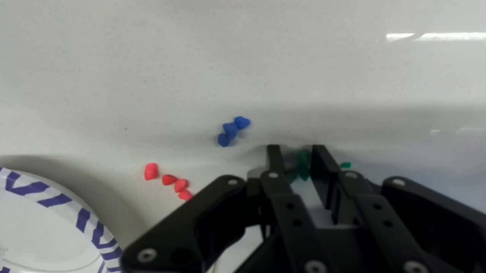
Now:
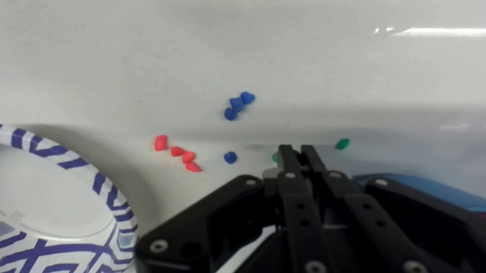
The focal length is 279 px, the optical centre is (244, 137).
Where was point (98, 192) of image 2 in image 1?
[82, 230]
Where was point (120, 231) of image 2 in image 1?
[107, 269]
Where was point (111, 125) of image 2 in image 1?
[97, 154]
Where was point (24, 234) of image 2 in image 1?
[7, 270]
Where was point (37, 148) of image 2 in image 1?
[14, 185]
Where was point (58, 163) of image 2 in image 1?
[38, 201]
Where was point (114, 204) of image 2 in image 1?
[101, 242]
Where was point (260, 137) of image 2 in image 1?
[257, 162]
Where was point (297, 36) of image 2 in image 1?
[292, 57]
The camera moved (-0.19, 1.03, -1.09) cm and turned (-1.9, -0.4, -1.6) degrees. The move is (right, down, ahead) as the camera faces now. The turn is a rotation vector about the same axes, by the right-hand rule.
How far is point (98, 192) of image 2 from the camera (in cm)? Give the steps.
Match in image 1: (82, 230)
Lens distortion: small
Corrected for the turn = (82, 230) rotated by (1.9, 0.4, 1.6) degrees = (84, 215)
Disparity in y = 215 − 192 = 23 px
Pixels from centre = 215 − 137 = 78 px
Depth = (focal length × move down − pixels from centre × move ahead) ÷ disparity = (279 × 1.03 − 78 × (-1.09)) ÷ 23 = (287.37 − (-85.02)) ÷ 23 = 372.39 ÷ 23 = 16.2 cm
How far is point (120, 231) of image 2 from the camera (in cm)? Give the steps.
Match in image 1: (107, 269)
Lens distortion: small
Corrected for the turn = (107, 269) rotated by (1.9, 0.4, 1.6) degrees = (108, 254)
Disparity in y = 254 − 231 = 23 px
Pixels from centre = 254 − 137 = 117 px
Depth = (focal length × move down − pixels from centre × move ahead) ÷ disparity = (279 × 1.03 − 117 × (-1.09)) ÷ 23 = (287.37 − (-127.53)) ÷ 23 = 414.9 ÷ 23 = 18.0 cm
